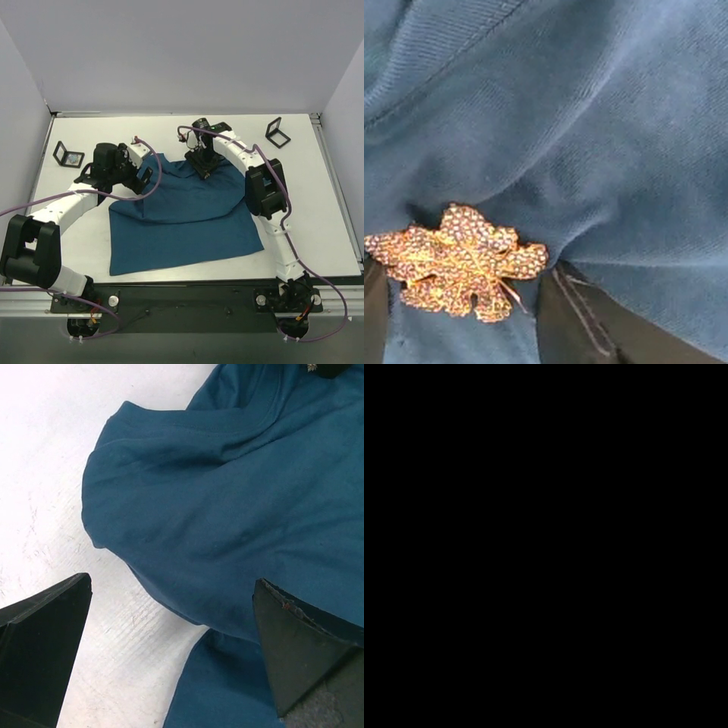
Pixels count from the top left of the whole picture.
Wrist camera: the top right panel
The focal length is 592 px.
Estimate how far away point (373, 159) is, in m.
0.123
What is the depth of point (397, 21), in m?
0.101
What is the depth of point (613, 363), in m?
0.076
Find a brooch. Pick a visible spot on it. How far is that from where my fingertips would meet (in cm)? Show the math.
Where the fingertips would meet: at (451, 229), depth ≈ 14.9 cm
Brooch: at (454, 262), depth ≈ 13.4 cm
Ahead = object depth - fingertip depth = 13.4 - 14.9 = -1.5 cm
Right of the fingertips ≈ 0.1 cm
Down from the fingertips ≈ 0.6 cm
Straight-line distance = √(ahead² + right² + down²) = √((-1.5)² + 0.1² + 0.6²) = 1.6 cm
